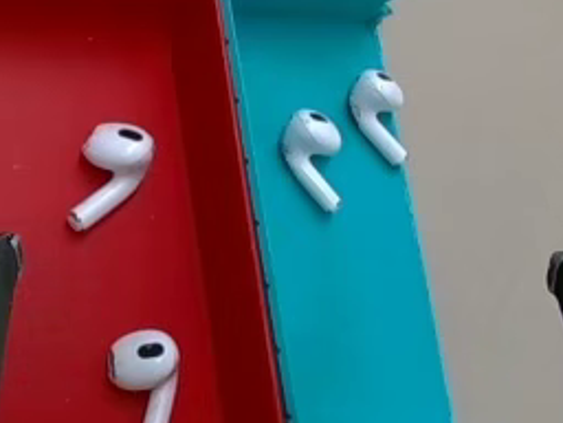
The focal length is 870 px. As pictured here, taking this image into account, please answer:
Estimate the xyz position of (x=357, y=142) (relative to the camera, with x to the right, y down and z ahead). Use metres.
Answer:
(0.023, -0.022, 0.275)

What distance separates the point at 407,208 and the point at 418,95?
0.136ft

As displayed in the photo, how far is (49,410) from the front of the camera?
0.21 meters

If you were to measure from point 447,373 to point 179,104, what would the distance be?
0.379 feet

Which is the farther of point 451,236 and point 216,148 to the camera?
point 451,236

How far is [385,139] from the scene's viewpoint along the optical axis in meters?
0.28

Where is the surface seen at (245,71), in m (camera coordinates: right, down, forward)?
(-0.011, -0.042, 0.261)

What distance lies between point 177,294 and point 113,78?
0.06m

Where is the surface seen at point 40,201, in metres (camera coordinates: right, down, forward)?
(-0.062, -0.003, 0.222)

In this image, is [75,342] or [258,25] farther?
[258,25]

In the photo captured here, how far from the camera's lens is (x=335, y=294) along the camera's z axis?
0.26 metres

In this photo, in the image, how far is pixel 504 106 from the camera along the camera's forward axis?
1.027ft

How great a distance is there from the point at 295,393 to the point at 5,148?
10.2cm

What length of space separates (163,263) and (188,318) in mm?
16

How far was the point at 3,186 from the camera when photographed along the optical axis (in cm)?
21.9

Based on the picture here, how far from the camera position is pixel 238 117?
0.23 m

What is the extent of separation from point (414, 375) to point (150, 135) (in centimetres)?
10.6

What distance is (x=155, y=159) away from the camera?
0.24 metres

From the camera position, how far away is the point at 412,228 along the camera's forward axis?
0.28 meters

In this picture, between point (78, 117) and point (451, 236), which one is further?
point (451, 236)

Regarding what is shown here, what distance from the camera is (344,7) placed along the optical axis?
0.28 meters
